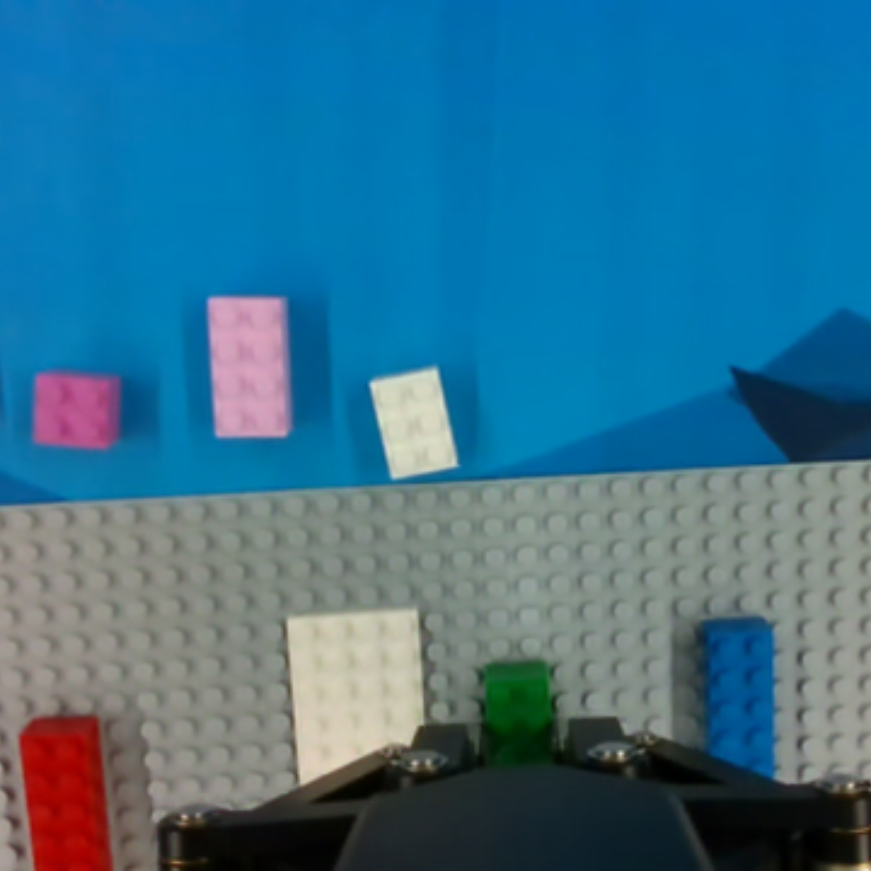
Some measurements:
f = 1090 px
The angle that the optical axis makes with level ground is 78 deg.
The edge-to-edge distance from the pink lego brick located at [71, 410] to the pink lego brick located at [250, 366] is 23 millimetres.
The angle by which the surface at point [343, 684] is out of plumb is 88 deg.
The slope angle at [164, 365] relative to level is 0 deg.
